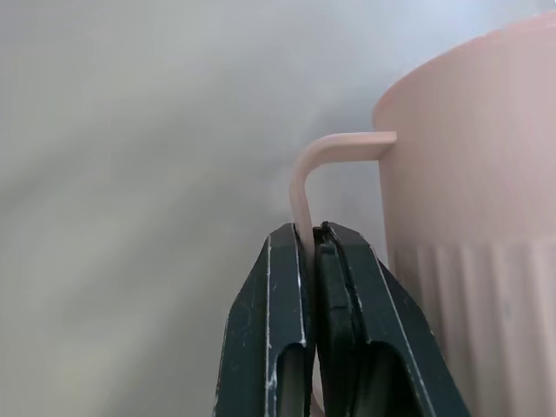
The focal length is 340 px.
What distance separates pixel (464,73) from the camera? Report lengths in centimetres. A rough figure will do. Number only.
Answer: 8
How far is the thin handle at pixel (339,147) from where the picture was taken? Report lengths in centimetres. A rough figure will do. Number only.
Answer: 9
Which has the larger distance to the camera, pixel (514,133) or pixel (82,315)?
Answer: pixel (82,315)
